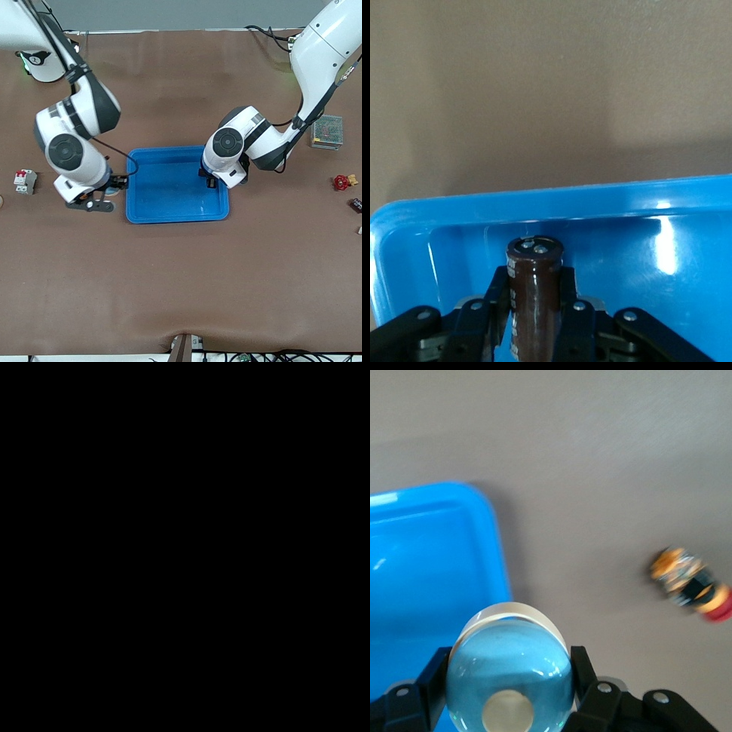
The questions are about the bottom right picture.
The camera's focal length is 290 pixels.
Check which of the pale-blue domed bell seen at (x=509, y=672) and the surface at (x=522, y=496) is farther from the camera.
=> the surface at (x=522, y=496)
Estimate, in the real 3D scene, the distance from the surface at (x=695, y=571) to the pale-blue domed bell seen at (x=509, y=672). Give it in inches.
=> about 8.5 inches
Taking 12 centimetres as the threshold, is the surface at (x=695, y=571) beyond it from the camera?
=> yes
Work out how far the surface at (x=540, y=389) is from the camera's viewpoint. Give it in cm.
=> about 24.6 centimetres
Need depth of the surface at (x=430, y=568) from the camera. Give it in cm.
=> about 27.4 centimetres
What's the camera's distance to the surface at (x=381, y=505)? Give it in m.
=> about 0.226 metres
